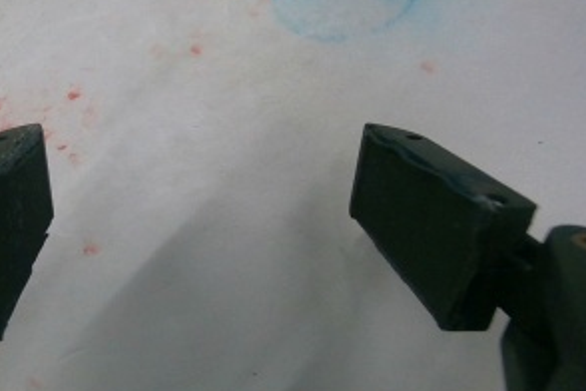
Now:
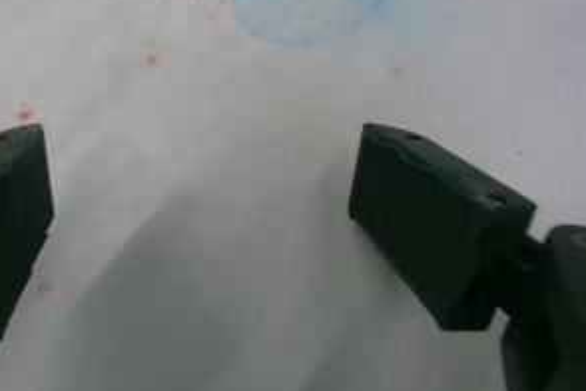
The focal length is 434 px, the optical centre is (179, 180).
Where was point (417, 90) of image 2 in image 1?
[445, 84]
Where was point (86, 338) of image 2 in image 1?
[129, 296]
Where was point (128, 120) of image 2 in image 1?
[172, 103]
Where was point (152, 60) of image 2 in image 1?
[196, 50]
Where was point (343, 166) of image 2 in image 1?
hidden
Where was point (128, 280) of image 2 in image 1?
[170, 245]
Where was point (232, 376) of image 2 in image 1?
[266, 333]
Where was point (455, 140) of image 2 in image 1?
[479, 129]
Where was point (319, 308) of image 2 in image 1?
[350, 274]
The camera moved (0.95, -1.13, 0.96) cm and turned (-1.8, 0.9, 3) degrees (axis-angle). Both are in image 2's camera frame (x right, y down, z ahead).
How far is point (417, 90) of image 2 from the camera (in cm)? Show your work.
In image 1: (445, 84)
Lens distortion: small
Without the rotation = (445, 84) rotated by (1.8, -0.9, -3) degrees = (432, 57)
Parallax in y = 57 - 90 = -33 px
Pixels from centre = 57 - 180 = -123 px
Depth = (focal length * move down - pixels from centre * move ahead) / parallax = (434 * (-1.13) - (-123) * 0.96) / (-33) = (-490.42 - (-118.08)) / (-33) = -372.34 / (-33) = 11.3 cm
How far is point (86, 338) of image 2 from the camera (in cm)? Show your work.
In image 1: (129, 296)
Lens distortion: small
Without the rotation = (129, 296) rotated by (1.8, -0.9, -3) degrees = (128, 284)
Parallax in y = 284 - 338 = -54 px
Pixels from centre = 284 - 180 = 104 px
Depth = (focal length * move down - pixels from centre * move ahead) / parallax = (434 * (-1.13) - 104 * 0.96) / (-54) = (-490.42 - 99.84) / (-54) = -590.26 / (-54) = 10.9 cm
